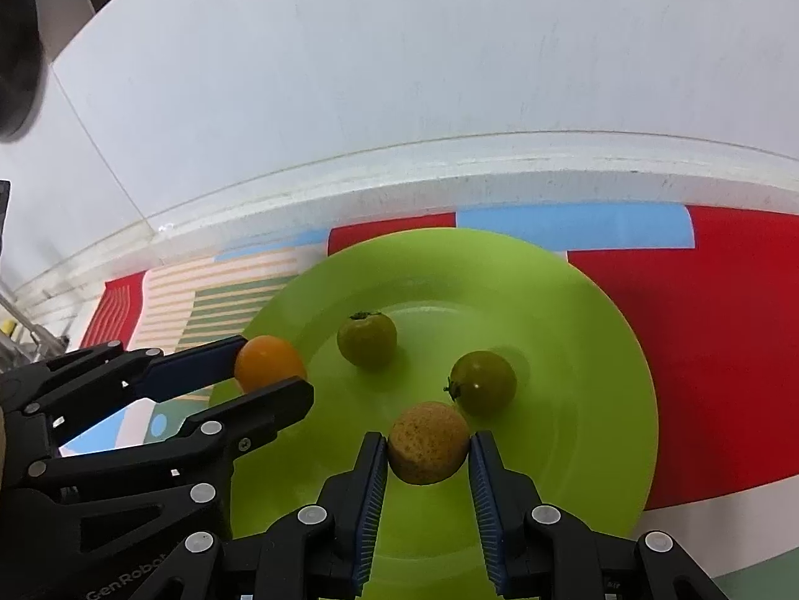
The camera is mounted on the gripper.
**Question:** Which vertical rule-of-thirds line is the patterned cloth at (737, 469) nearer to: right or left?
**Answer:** Right.

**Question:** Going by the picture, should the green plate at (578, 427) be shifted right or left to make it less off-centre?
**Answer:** Left.

